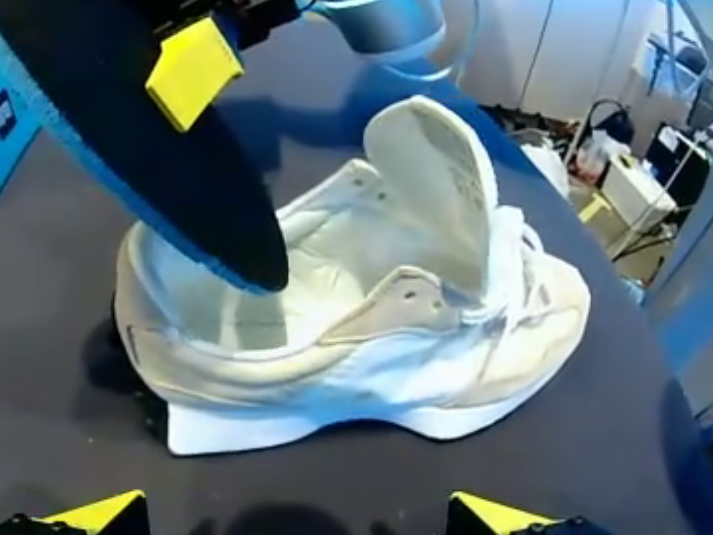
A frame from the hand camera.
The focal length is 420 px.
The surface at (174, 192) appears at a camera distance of 10.4 cm.
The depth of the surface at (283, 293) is 21.8 cm.
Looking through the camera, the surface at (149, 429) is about 20.5 cm away.
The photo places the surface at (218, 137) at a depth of 15.0 cm.
